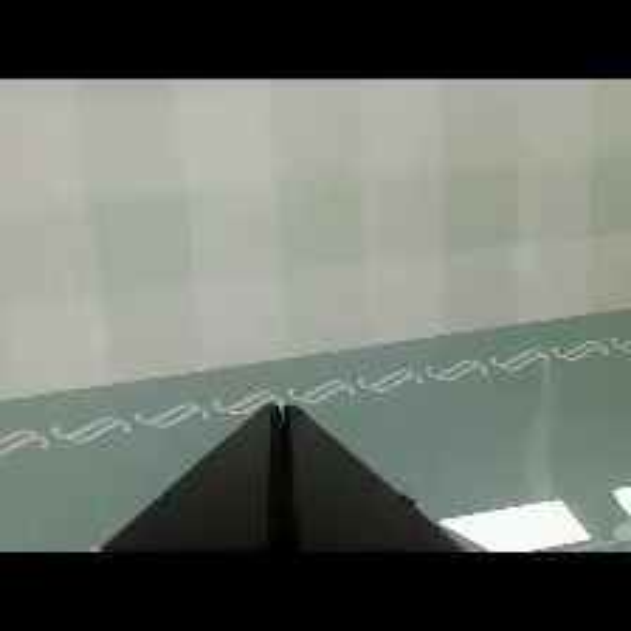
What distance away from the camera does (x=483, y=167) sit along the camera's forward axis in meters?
0.317

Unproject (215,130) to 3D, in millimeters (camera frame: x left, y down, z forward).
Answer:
(33, -82, 283)

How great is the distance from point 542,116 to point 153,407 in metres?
0.225

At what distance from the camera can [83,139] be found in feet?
0.886

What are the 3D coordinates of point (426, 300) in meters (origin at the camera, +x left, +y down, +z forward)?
(-0.063, -0.013, 0.324)

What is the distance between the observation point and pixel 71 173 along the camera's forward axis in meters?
0.272

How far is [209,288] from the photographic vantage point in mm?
297

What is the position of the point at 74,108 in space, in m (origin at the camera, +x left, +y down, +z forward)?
(0.087, -0.086, 0.267)

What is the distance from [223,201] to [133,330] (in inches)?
2.68

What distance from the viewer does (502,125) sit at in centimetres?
31.5

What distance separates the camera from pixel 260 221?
0.296 metres

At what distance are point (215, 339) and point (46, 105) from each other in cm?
11.7

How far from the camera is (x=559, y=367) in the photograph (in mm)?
352

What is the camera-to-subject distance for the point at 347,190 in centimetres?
30.3

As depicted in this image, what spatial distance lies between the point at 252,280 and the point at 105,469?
10.7cm

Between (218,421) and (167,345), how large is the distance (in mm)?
43

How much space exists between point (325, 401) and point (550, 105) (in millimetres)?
175

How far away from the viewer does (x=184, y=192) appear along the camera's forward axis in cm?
28.5
